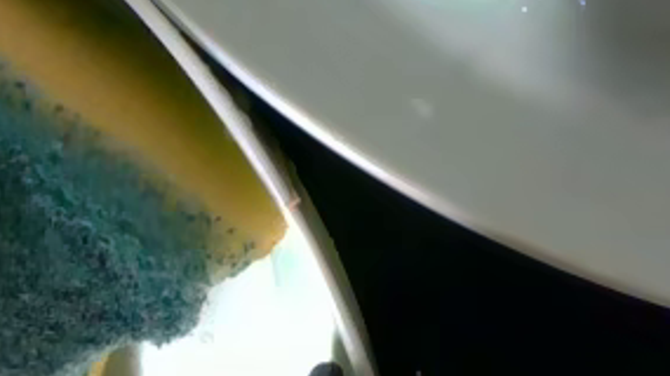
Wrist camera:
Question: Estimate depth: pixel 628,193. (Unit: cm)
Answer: 7.5 centimeters

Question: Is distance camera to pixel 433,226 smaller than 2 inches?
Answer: nope

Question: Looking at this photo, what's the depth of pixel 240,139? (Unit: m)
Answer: 0.092 meters

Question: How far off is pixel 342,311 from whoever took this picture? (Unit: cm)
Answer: 9.6 centimeters

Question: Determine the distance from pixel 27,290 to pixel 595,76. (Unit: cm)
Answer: 7.8 centimeters

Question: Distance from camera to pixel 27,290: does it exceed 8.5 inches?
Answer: nope

